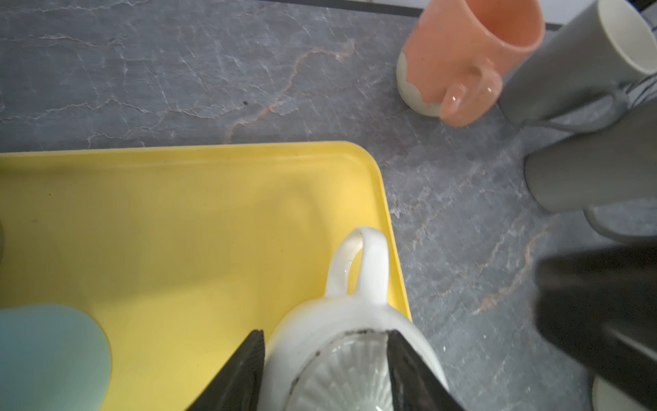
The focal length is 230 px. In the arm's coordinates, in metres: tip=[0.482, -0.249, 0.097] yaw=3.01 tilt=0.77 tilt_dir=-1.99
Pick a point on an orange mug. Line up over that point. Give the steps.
Orange mug: pixel (471, 39)
Spot straight below the gripper: (324, 342)
Error right in the picture: about 0.113 m
Error up in the picture: about 0.182 m
Picture right, in the arm's axes = (cos(yaw), sin(yaw)) = (cos(3.01), sin(3.01)) = (-0.991, 0.131)
Picture up, in the arm's axes = (-sin(yaw), cos(yaw)) = (-0.131, -0.991)
Move = error right * picture right + error up * picture up = 0.113 * (-0.991, 0.131) + 0.182 * (-0.131, -0.991) = (-0.136, -0.166) m
New position = tip + move = (0.482, -0.249) + (-0.136, -0.166) = (0.346, -0.415) m
Length of the move = sqrt((-0.136)^2 + (-0.166)^2) = 0.215 m
Already lined up (within 0.02 m)? 0.215 >= 0.02, so no
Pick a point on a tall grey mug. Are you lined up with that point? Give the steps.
Tall grey mug: pixel (598, 54)
Spot straight below the gripper: (324, 342)
Error right in the picture: about 0.246 m
Error up in the picture: about 0.197 m
Picture right, in the arm's axes = (cos(yaw), sin(yaw)) = (cos(3.01), sin(3.01)) = (-0.991, 0.131)
Picture up, in the arm's axes = (-sin(yaw), cos(yaw)) = (-0.131, -0.991)
Move = error right * picture right + error up * picture up = 0.246 * (-0.991, 0.131) + 0.197 * (-0.131, -0.991) = (-0.270, -0.163) m
New position = tip + move = (0.482, -0.249) + (-0.270, -0.163) = (0.212, -0.412) m
Length of the move = sqrt((-0.270)^2 + (-0.163)^2) = 0.315 m
Lined up (within 0.02 m)? 0.315 >= 0.02, so no
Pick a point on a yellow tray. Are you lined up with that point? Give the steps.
Yellow tray: pixel (183, 241)
Spot straight below the gripper: (324, 342)
Error right in the picture: about -0.081 m
Error up in the picture: about 0.048 m
Picture right, in the arm's axes = (cos(yaw), sin(yaw)) = (cos(3.01), sin(3.01)) = (-0.991, 0.131)
Picture up, in the arm's axes = (-sin(yaw), cos(yaw)) = (-0.131, -0.991)
Move = error right * picture right + error up * picture up = -0.081 * (-0.991, 0.131) + 0.048 * (-0.131, -0.991) = (0.074, -0.058) m
New position = tip + move = (0.482, -0.249) + (0.074, -0.058) = (0.556, -0.307) m
Length of the move = sqrt(0.074^2 + (-0.058)^2) = 0.094 m
Lined up (within 0.02 m)? 0.094 >= 0.02, so no
